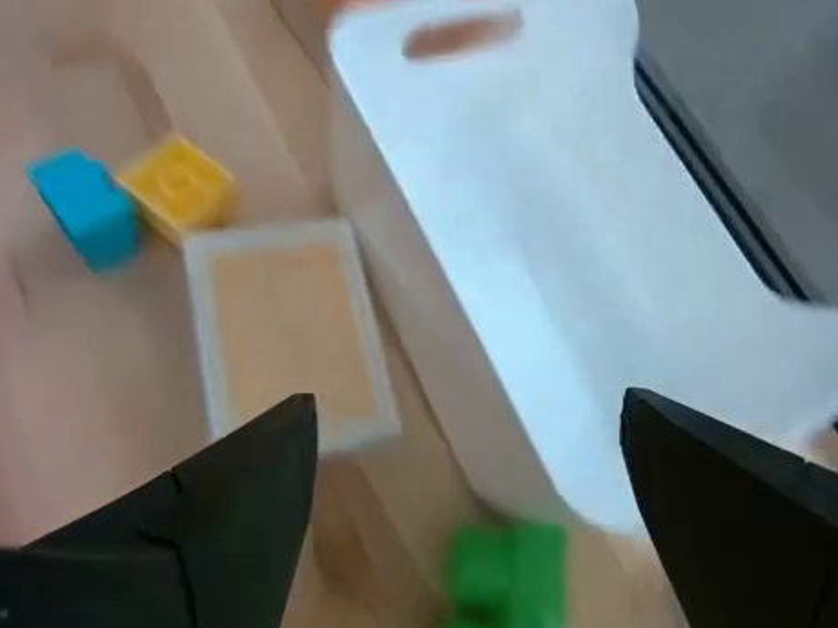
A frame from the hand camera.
Swinging the camera left or right would put the yellow brick at (177,181) closer to the centre of view. Which is it? Answer: Left
If the gripper must move away from the yellow brick at (177,181), should it shift left or right in this view? Answer: Right
Which side of the photo is the blue brick at (91,206) on, right or left? Answer: Left
